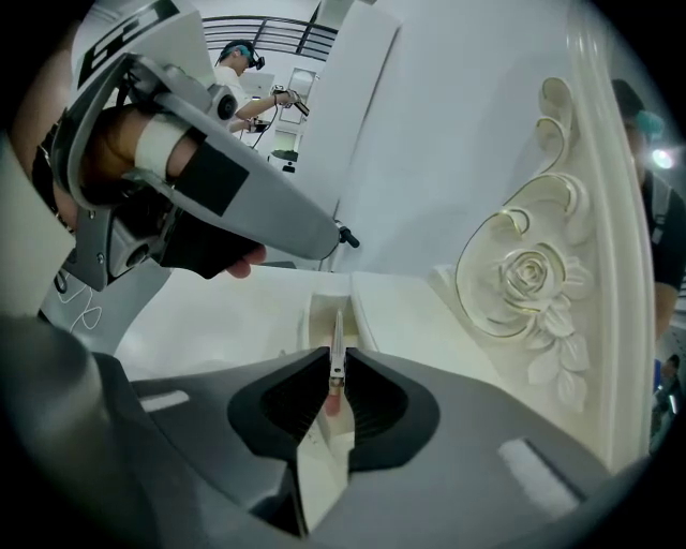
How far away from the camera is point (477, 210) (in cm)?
19.1

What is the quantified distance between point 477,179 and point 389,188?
0.818 feet

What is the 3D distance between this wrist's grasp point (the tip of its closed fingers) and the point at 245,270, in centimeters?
7.9

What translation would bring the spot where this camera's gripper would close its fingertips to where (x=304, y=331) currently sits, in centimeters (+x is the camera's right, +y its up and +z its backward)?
(-2.5, -0.3, -3.4)

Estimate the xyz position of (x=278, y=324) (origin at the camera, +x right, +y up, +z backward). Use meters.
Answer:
(-0.087, -0.076, -0.213)

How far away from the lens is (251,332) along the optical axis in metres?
0.191

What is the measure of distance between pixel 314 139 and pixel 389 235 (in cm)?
60.3

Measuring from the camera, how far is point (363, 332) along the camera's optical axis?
13.3 cm

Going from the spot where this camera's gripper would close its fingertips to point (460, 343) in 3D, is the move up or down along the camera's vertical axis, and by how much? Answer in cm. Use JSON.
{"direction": "down", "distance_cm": 2.6}

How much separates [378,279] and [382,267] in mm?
215

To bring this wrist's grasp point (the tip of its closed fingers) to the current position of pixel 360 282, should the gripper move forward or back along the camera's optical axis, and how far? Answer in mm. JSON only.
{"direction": "forward", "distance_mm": 81}

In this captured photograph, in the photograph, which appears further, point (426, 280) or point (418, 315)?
point (426, 280)

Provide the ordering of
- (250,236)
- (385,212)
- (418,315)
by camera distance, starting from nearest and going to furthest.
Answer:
(250,236)
(418,315)
(385,212)

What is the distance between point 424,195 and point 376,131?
423mm

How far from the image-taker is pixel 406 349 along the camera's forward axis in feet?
0.407

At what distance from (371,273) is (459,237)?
15.8 centimetres

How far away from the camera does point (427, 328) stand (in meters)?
0.151

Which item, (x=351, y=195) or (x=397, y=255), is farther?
(x=351, y=195)

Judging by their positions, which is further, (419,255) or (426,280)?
(419,255)

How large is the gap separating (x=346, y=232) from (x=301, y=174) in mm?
418

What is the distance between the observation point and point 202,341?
16.0cm

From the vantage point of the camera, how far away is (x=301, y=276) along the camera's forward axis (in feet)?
1.011

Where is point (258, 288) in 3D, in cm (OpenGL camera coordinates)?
(-13.8, -3.1, -25.6)

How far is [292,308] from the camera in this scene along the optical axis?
0.242 m

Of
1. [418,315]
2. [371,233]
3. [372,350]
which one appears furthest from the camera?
[371,233]

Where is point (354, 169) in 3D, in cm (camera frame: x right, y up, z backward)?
(6.1, 44.7, -65.4)

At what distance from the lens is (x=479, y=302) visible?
0.490 feet
